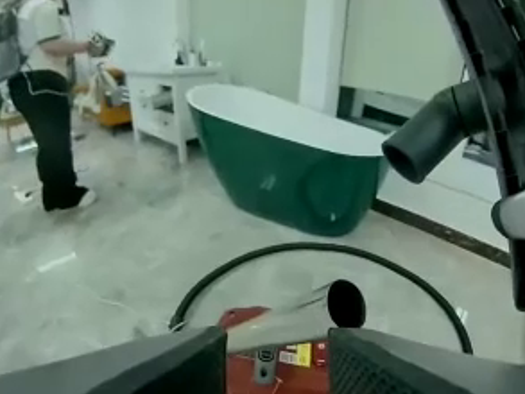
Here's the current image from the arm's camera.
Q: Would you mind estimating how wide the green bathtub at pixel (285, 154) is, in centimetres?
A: Just about 100.3 centimetres.
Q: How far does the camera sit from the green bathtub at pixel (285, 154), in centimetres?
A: Somewhere near 126.0 centimetres.
